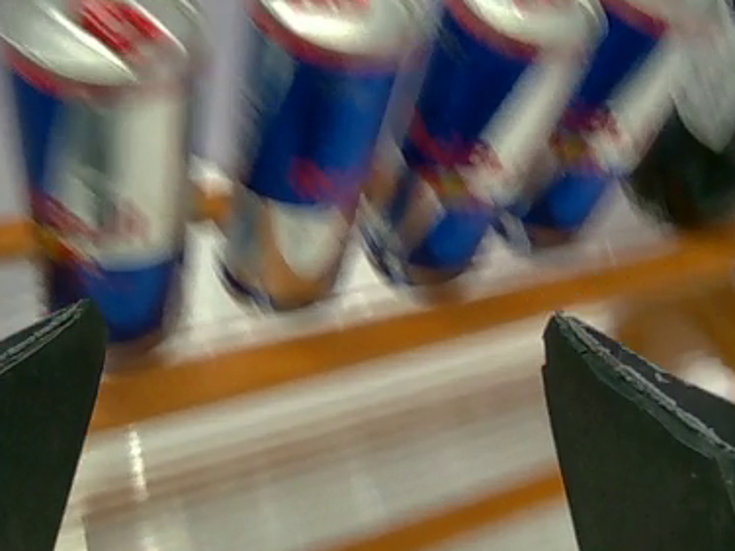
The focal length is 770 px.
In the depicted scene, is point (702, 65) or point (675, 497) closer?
point (675, 497)

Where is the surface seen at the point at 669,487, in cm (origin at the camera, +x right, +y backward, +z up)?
(3.6, -9.2, -2.5)

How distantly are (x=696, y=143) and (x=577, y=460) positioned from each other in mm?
268

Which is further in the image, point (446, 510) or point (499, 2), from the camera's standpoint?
point (446, 510)

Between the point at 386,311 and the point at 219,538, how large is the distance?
0.29 metres

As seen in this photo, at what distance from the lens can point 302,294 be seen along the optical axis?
0.29 meters

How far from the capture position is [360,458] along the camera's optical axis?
59.5 centimetres

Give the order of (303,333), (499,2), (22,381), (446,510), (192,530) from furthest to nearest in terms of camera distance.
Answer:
(192,530) → (446,510) → (303,333) → (499,2) → (22,381)

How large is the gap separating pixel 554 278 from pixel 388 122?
140mm

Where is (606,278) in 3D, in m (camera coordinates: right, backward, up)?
(0.111, -0.356, -0.001)

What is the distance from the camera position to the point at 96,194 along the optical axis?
0.21 m

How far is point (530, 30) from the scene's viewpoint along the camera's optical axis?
0.23m

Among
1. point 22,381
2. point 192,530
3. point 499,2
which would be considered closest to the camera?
point 22,381

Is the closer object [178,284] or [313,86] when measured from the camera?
[313,86]

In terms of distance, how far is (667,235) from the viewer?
1.276 ft

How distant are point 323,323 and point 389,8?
131 mm

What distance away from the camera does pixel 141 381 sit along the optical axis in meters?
0.27

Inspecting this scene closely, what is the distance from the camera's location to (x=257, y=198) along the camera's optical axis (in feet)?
0.85

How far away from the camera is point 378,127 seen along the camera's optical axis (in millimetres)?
239

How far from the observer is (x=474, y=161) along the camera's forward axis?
10.40 inches

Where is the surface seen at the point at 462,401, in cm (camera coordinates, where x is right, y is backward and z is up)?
(7.9, -64.4, -10.4)

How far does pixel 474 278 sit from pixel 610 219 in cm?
9.9

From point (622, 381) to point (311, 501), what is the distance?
0.49m
